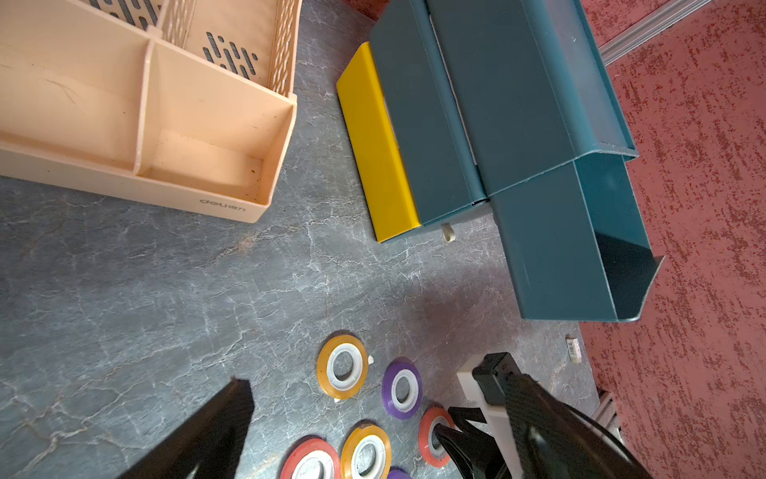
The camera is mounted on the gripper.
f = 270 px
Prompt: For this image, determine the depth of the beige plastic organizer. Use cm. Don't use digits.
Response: twenty centimetres

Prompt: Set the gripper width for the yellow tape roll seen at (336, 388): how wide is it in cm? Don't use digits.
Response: five centimetres

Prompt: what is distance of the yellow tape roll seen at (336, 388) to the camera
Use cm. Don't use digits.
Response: twenty-five centimetres

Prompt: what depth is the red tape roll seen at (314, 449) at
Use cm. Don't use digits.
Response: twenty-three centimetres

